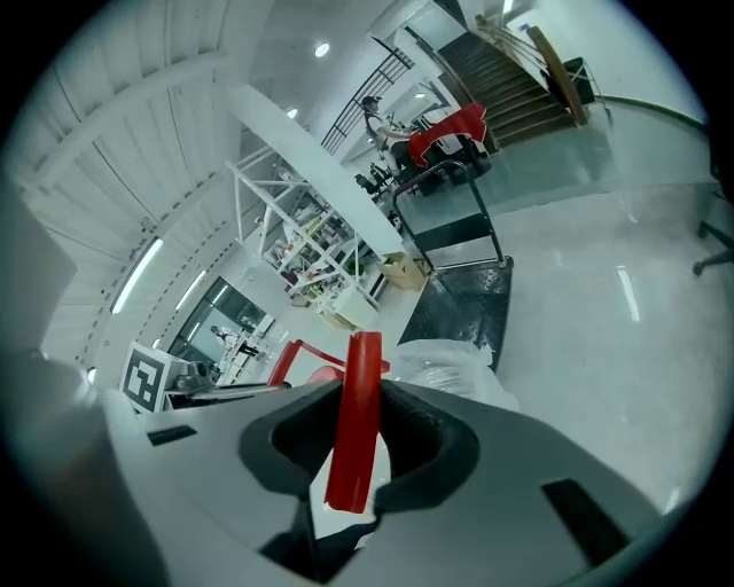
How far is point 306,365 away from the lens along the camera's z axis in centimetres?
222.4

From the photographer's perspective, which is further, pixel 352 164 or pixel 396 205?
pixel 352 164

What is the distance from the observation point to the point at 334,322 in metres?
1.97

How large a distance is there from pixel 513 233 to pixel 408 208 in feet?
5.94

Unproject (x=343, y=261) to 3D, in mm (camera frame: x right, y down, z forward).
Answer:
(-191, -345, 1669)

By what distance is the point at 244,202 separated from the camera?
1.54m

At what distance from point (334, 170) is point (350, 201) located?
319 mm

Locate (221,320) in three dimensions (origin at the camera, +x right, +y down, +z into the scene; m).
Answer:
(-4.598, 0.760, 4.710)

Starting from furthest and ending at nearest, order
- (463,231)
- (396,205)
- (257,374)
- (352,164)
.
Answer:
(352,164)
(257,374)
(396,205)
(463,231)

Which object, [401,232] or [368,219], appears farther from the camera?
[401,232]

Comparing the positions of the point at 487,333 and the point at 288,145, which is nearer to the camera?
the point at 487,333

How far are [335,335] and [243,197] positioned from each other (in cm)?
188.6

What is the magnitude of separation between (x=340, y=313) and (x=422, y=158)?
6.230 ft

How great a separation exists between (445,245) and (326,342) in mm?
1795

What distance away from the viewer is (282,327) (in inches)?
174.80

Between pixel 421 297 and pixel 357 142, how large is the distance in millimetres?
7769

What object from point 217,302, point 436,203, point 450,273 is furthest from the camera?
point 217,302

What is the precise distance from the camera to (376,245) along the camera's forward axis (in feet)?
5.73

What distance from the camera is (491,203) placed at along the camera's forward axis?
1.10 meters

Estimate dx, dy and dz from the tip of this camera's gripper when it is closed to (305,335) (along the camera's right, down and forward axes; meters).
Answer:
(-0.974, 0.603, 2.742)

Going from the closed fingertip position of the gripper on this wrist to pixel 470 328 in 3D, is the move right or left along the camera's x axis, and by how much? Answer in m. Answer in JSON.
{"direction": "right", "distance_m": 0.558}

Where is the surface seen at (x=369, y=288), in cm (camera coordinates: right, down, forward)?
(7.5, -9.5, 186.1)

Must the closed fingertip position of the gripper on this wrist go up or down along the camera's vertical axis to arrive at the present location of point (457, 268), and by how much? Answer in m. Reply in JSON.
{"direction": "up", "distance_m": 0.250}

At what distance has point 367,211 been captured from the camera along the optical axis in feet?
5.08

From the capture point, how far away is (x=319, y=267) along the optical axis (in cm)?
173.0

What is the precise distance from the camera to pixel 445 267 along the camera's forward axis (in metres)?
1.18

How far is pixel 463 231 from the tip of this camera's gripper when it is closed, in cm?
101.4
